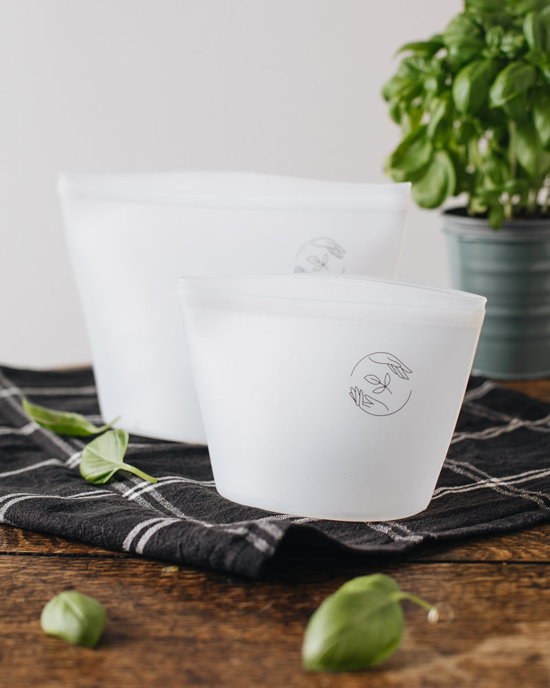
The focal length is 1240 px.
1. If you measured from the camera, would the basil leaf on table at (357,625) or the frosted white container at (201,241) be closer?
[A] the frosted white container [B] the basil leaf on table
B
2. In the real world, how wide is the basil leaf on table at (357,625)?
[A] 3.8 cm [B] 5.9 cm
A
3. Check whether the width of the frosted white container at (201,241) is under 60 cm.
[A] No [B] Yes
B
